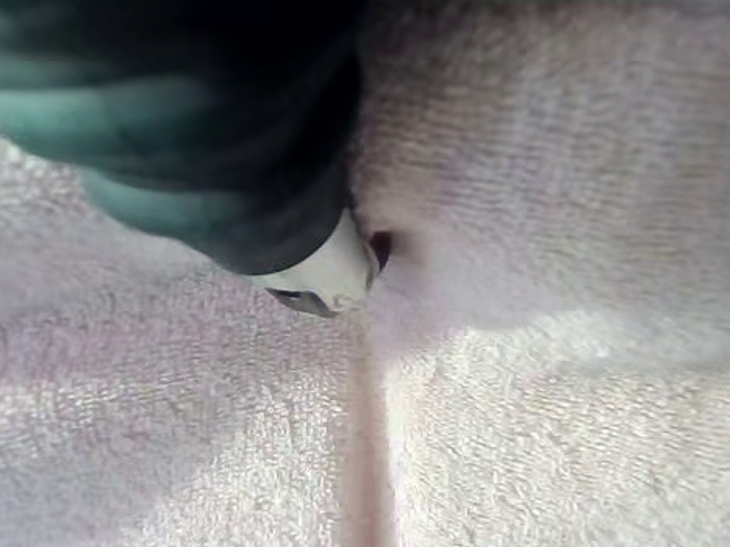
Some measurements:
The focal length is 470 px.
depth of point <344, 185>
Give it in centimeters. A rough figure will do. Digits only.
9
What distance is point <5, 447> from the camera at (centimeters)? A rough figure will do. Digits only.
10
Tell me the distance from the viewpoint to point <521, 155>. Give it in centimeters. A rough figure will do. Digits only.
10
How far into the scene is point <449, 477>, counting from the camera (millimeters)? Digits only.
106
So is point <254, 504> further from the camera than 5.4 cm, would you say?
Yes
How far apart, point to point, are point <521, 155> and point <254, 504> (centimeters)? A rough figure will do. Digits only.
10
